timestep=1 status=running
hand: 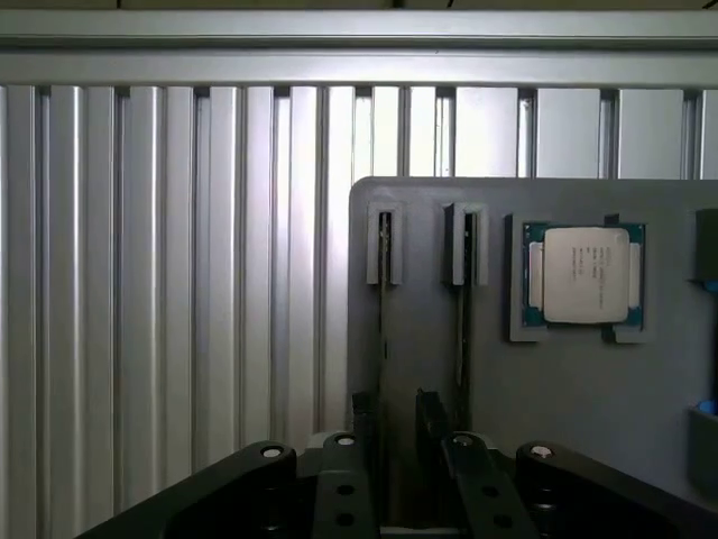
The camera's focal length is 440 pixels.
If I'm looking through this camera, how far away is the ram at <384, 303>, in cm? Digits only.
20.1
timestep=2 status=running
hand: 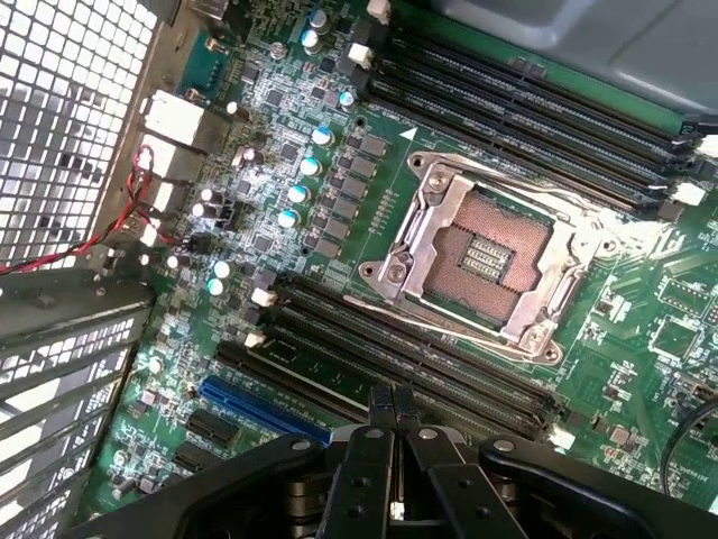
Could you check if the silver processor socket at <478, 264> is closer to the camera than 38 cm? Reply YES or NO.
YES
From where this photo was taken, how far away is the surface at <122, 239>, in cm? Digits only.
21.1
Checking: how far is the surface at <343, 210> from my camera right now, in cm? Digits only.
20.4
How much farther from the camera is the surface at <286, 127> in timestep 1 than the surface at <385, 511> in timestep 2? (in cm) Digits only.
14.3
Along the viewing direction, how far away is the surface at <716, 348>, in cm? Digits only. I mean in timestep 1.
20.5
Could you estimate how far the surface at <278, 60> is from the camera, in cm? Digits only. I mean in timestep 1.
21.6
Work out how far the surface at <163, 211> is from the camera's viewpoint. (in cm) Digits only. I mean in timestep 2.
20.8
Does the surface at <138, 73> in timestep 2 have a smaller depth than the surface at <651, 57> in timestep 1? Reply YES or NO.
YES
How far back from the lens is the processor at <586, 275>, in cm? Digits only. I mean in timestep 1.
19.3
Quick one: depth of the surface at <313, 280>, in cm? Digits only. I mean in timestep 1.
21.6
